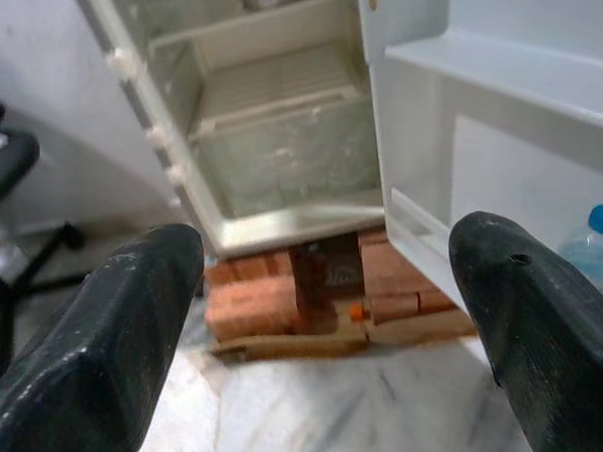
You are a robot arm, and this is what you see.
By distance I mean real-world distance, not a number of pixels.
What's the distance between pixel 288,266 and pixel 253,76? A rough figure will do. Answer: 17in
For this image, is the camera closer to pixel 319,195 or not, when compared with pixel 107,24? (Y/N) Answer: N
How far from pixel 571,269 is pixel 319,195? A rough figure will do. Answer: 33in
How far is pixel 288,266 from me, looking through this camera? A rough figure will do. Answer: 36in
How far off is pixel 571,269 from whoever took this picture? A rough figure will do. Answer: 3in
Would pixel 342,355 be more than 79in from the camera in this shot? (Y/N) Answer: N
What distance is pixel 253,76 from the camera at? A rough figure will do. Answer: 34in
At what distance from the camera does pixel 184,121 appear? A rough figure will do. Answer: 32in
